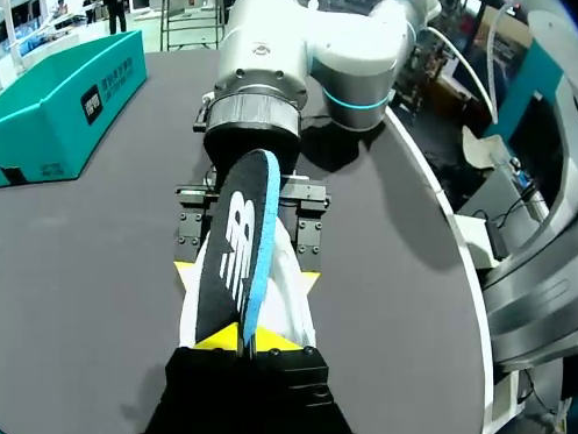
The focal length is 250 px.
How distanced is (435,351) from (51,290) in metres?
0.471

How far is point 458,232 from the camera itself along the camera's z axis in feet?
1.258

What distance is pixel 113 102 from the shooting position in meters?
0.339

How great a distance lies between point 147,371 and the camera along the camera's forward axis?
0.541 ft

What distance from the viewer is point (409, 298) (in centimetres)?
27.2

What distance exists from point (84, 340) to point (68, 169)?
0.809ft

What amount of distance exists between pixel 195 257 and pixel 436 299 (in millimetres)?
304

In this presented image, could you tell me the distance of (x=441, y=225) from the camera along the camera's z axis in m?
0.366

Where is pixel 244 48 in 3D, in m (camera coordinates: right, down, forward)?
(-0.037, -0.165, 0.195)

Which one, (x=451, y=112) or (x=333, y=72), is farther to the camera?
(x=451, y=112)

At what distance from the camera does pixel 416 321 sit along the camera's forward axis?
0.835 feet

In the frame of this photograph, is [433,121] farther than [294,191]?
Yes

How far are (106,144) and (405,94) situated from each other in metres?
3.048

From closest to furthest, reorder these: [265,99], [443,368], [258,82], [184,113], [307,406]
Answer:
[307,406], [265,99], [258,82], [443,368], [184,113]

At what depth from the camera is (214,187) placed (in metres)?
0.203

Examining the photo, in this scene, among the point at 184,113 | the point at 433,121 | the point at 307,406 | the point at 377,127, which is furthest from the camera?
the point at 433,121

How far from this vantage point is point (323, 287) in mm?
256

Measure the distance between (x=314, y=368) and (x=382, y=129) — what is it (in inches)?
21.07

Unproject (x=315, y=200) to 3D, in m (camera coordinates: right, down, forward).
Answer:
(0.022, -0.014, 0.203)

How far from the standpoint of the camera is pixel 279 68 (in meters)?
0.196

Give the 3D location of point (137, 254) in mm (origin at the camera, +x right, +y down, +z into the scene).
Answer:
(-164, 39, 230)

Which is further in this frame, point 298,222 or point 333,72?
point 333,72
